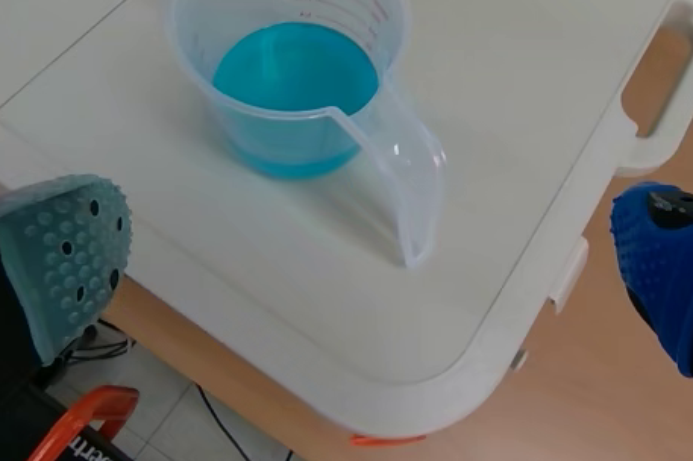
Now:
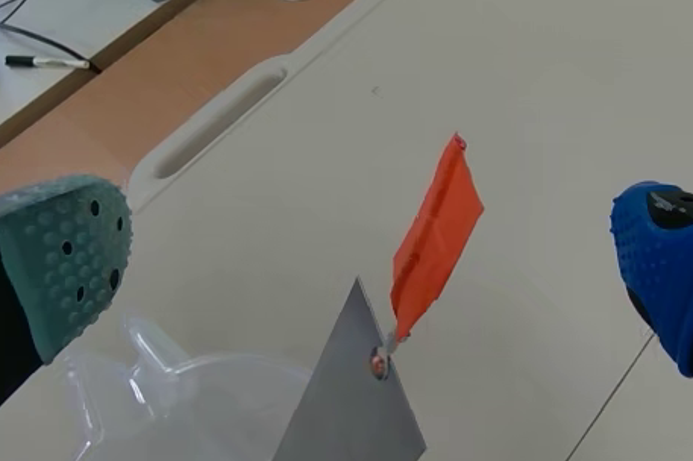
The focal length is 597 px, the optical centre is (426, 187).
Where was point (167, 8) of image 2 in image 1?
out of view
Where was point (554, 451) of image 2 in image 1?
out of view
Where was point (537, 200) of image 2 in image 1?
out of view
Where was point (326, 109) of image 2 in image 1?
out of view
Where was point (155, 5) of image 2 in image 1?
out of view
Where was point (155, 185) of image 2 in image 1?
out of view
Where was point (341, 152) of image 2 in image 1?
out of view
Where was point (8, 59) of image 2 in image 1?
out of view
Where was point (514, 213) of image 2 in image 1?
out of view
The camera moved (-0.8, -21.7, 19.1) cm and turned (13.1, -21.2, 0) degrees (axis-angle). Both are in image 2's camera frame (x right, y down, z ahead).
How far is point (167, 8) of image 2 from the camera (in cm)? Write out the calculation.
Same point in image 1: out of view, so can't triangulate
Depth: about 81.5 cm
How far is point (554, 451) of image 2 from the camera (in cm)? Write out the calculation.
Same point in image 1: out of view, so can't triangulate
Depth: about 22.7 cm
